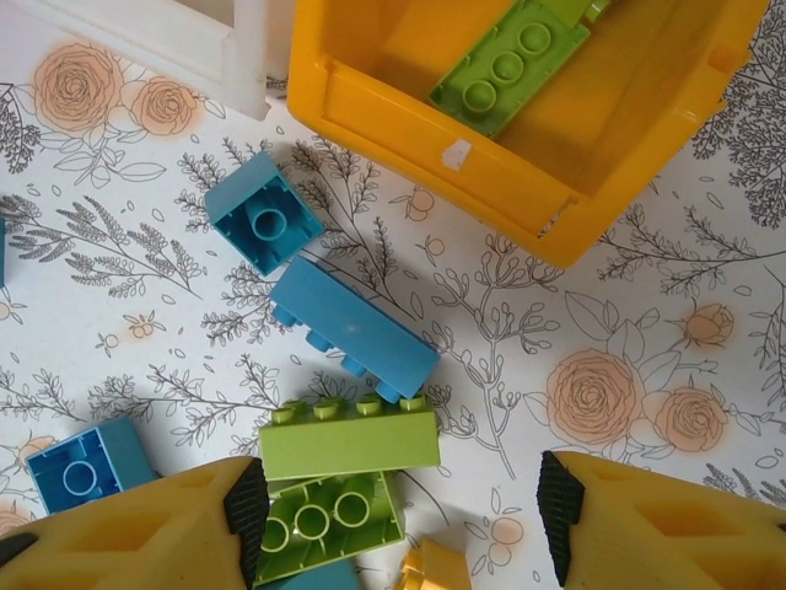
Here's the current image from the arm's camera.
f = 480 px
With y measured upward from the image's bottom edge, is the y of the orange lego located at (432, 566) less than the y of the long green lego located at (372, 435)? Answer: Yes.
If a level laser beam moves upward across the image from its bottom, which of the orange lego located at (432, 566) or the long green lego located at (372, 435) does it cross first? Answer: The orange lego.
